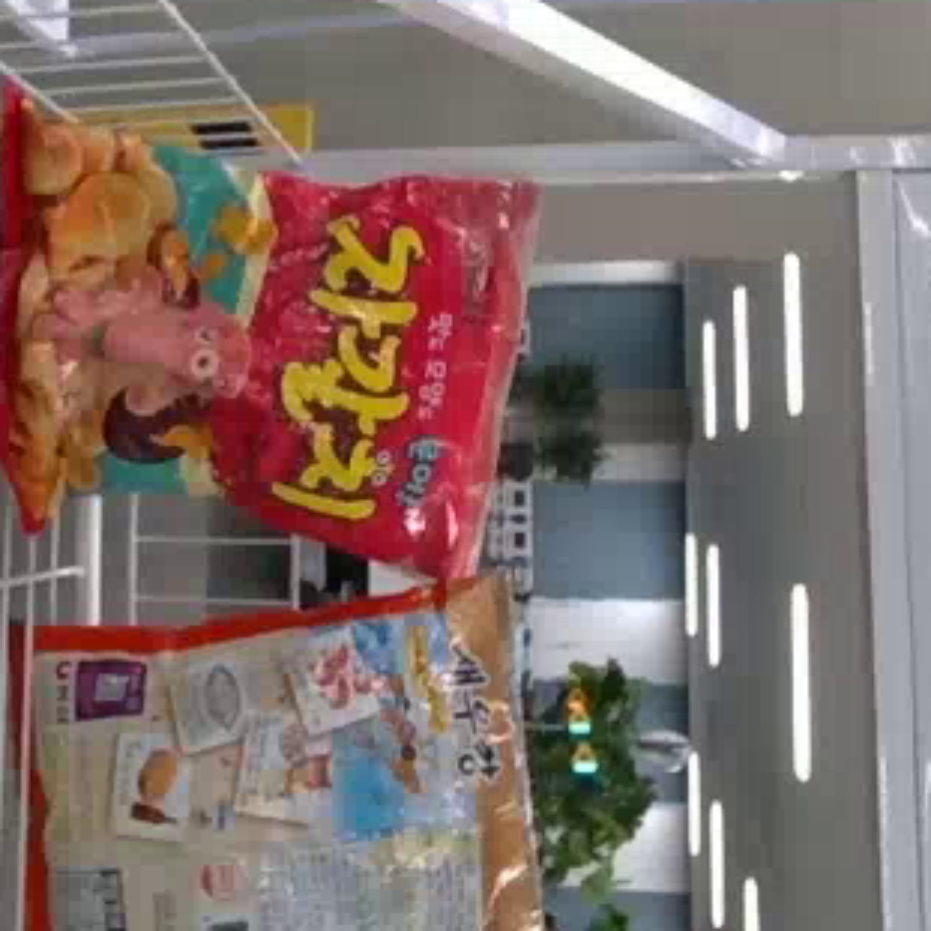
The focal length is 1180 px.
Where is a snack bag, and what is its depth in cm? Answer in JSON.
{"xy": [226, 857], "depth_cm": 44.9}
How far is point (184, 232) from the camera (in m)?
0.46
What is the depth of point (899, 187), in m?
0.49
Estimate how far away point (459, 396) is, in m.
0.48
